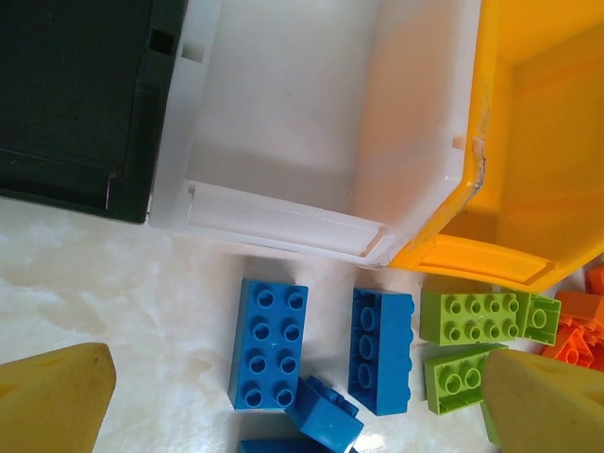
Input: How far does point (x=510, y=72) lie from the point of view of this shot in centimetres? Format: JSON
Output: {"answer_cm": 27.2}
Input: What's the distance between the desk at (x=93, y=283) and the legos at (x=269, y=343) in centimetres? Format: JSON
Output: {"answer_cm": 9.0}
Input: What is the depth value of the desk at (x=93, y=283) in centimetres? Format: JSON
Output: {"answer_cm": 17.8}
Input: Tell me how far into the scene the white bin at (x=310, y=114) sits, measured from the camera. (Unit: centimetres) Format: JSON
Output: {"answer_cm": 21.9}
